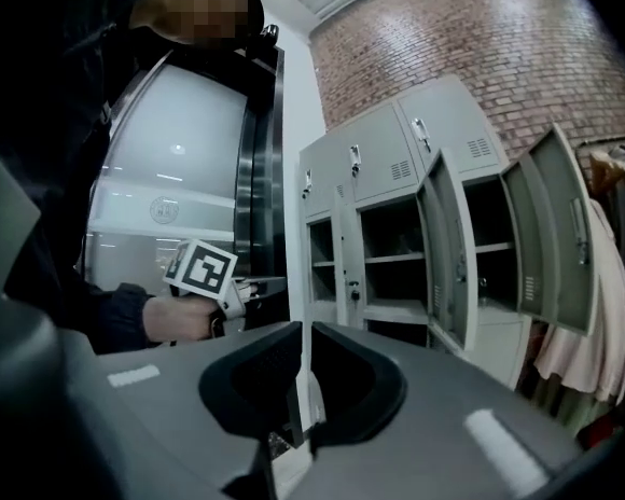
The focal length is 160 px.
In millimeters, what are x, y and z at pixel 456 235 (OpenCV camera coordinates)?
(304, -26, 279)

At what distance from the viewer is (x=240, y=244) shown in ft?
2.74

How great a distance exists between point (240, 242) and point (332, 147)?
0.71 meters

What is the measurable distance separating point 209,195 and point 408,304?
109.0 cm

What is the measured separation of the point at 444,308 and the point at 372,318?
29.9cm

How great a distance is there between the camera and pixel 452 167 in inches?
9.72

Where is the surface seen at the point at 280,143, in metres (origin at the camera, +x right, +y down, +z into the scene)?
(-0.187, -0.626, 0.837)

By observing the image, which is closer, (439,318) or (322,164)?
(439,318)

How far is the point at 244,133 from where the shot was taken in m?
0.89

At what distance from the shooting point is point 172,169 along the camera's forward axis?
0.59 metres

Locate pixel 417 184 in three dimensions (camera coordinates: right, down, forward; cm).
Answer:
(37.5, -22.6, 49.4)

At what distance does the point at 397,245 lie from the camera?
2.524 feet

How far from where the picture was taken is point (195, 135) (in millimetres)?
669

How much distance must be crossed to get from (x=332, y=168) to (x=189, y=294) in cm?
77.6

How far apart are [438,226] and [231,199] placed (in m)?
0.93

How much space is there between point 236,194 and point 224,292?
800 millimetres

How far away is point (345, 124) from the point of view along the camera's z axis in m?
0.70

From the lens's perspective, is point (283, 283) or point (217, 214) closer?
point (283, 283)

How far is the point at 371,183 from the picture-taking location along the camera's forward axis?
61.5 cm

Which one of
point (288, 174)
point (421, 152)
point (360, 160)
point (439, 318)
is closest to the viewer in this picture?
point (439, 318)

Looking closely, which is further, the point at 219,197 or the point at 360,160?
the point at 219,197

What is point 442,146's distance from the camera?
421mm

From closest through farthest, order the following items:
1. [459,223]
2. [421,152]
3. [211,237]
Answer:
[459,223] → [421,152] → [211,237]
